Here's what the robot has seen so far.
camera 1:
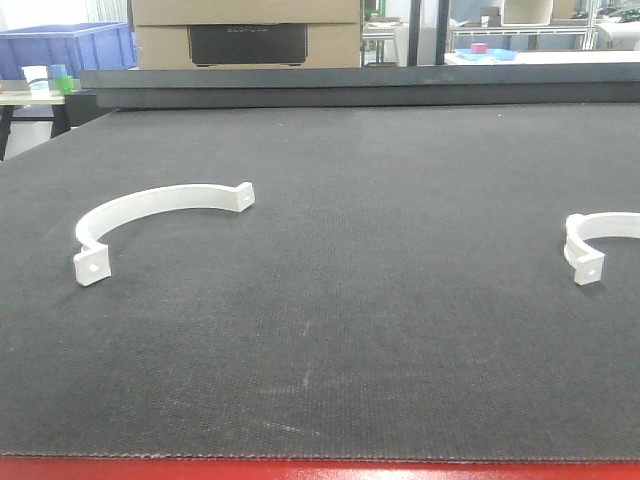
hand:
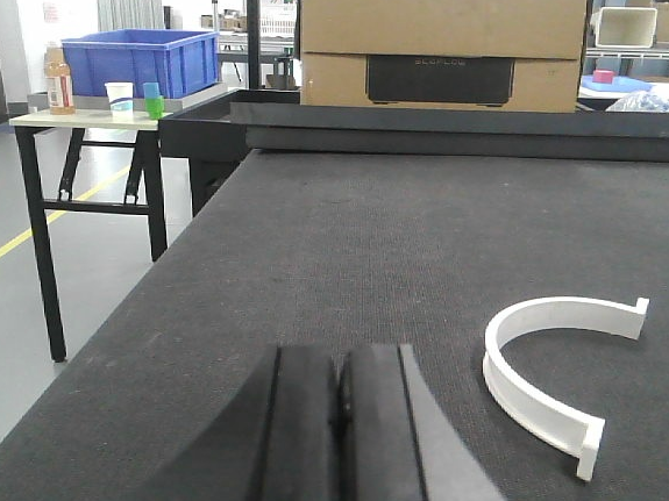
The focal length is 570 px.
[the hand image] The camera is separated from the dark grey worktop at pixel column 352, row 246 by 59.0 centimetres.
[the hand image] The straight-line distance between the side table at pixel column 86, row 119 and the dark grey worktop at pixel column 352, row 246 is 105.9 centimetres.
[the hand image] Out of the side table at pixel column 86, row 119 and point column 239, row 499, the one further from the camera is the side table at pixel column 86, row 119.
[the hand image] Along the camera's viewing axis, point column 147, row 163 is 138.3 centimetres out.
